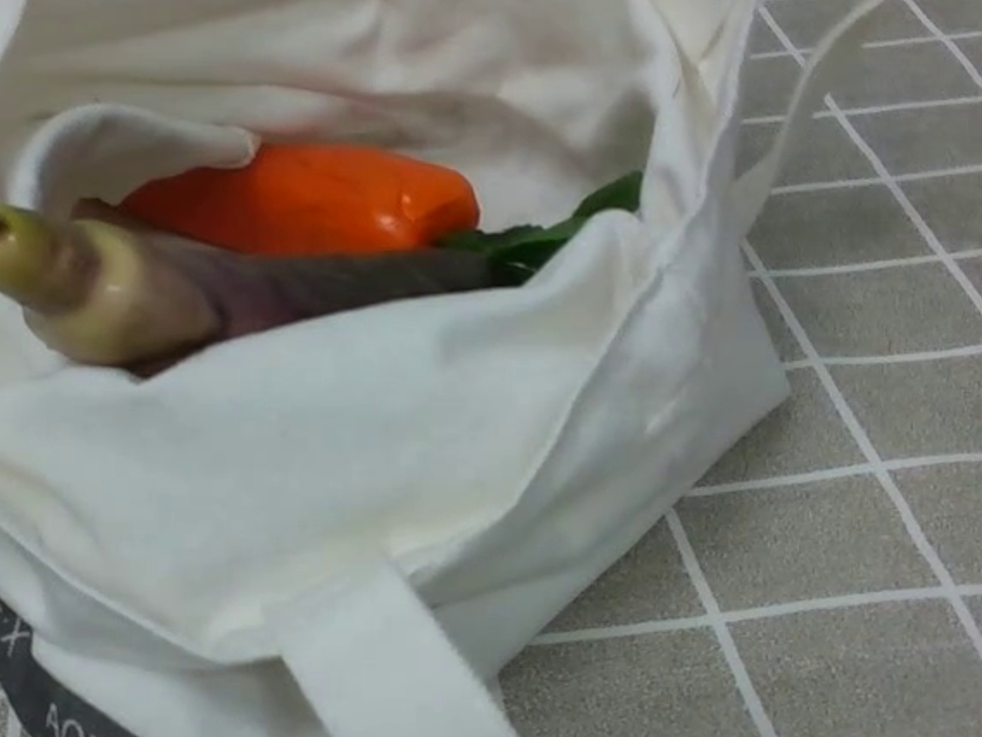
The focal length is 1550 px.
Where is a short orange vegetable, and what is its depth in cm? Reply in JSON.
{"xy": [325, 199], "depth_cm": 37.8}
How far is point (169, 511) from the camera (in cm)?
26.2
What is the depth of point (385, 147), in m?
0.404
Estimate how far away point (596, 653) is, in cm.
31.0
